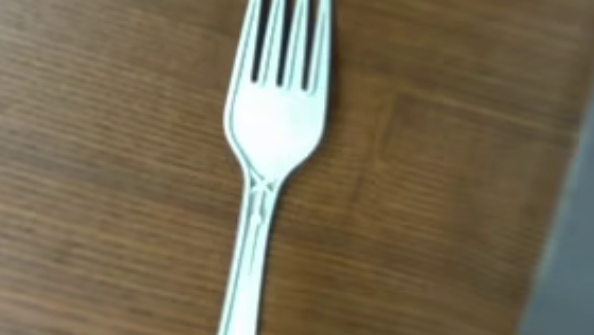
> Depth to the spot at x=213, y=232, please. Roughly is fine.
0.20 m.
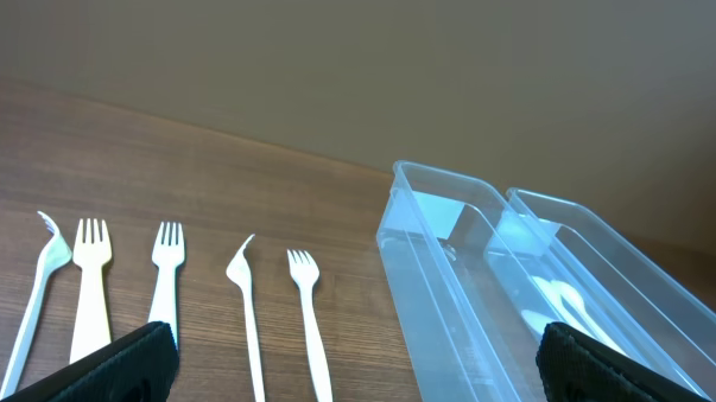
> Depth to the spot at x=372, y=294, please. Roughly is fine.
0.38 m.
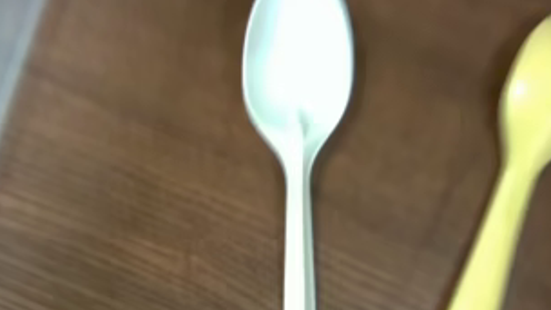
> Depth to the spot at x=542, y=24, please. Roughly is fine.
0.22 m.
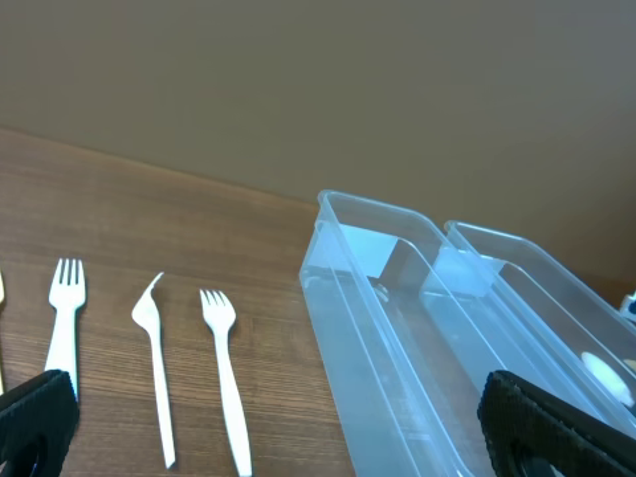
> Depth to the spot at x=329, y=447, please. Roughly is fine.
0.30 m.
